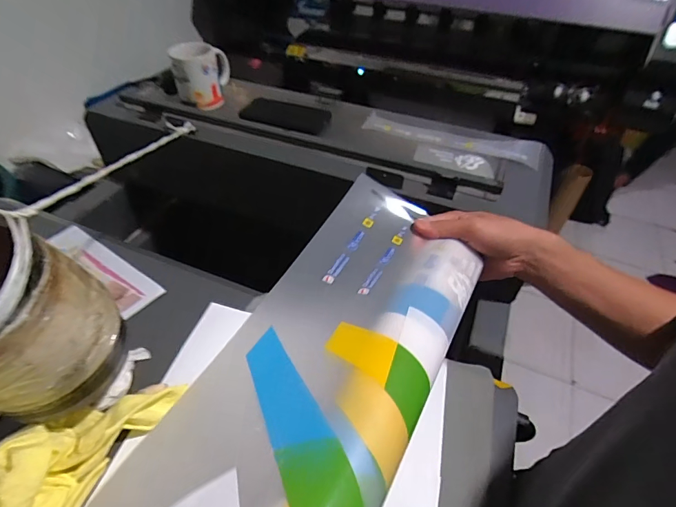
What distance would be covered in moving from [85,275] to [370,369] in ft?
0.81

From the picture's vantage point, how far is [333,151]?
644 mm

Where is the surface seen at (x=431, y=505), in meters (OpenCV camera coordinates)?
(0.082, 0.221, 0.350)

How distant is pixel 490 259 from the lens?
0.45 m

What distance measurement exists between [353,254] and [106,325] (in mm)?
238

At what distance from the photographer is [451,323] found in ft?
1.19

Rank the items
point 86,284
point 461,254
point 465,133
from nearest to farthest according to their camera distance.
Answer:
point 86,284 < point 461,254 < point 465,133

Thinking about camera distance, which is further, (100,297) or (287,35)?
(287,35)

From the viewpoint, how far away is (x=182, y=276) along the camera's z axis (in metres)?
0.54

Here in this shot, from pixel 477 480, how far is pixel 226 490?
25.1cm

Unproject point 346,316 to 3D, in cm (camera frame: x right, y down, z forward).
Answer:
(0.9, 5.8, 37.0)

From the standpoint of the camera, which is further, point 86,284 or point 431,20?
point 431,20

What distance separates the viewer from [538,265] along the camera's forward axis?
0.44m

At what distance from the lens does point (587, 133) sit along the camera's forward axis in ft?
5.28

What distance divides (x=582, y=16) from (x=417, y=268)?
4.328ft

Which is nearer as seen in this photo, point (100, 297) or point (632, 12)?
point (100, 297)

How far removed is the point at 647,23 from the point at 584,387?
1.22 meters

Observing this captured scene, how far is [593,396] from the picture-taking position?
1.45 meters

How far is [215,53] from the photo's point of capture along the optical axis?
28.40 inches

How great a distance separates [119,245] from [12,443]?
31.2 cm

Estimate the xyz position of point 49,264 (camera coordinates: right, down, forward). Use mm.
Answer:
(-209, 8, 290)

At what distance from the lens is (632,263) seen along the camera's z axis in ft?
6.69

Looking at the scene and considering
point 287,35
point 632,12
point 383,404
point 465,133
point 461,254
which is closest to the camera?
point 383,404
